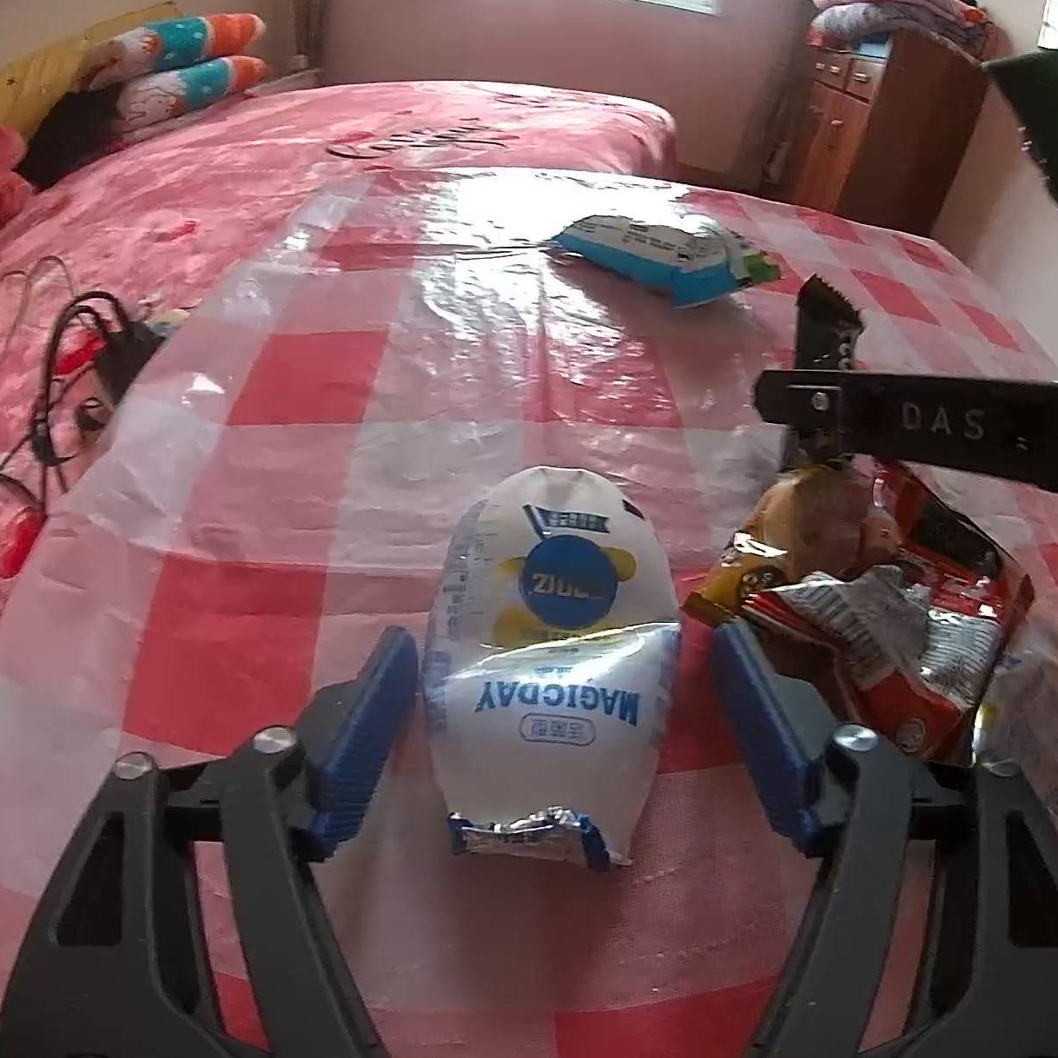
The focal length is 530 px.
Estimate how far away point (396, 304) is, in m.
0.215
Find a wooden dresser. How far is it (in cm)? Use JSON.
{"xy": [879, 146], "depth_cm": 98.7}
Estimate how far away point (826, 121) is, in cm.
126.0
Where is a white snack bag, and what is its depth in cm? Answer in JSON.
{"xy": [552, 648], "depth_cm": 10.8}
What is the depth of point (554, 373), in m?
0.193
